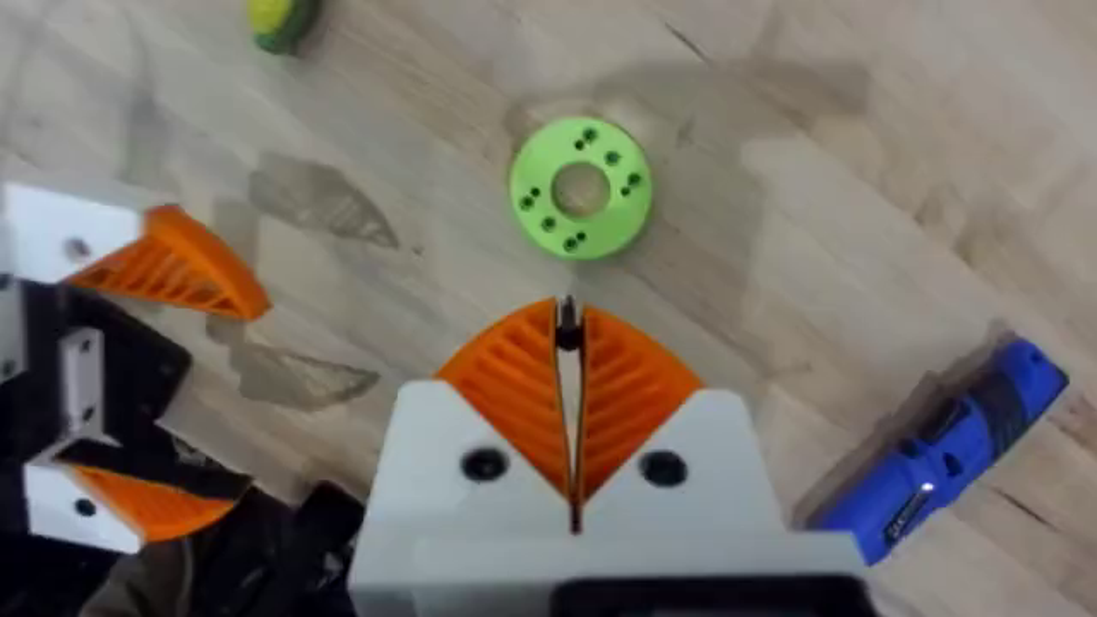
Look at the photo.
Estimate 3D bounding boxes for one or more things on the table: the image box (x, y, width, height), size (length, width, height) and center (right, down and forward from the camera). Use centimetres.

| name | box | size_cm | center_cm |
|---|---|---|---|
| green round disc | [509, 117, 144, 144] | [8.7, 8.5, 1.9] | [2.1, -7.6, 39.8] |
| blue electric screwdriver | [809, 339, 259, 227] | [18.0, 4.5, 4.2] | [26.0, 9.6, 42.3] |

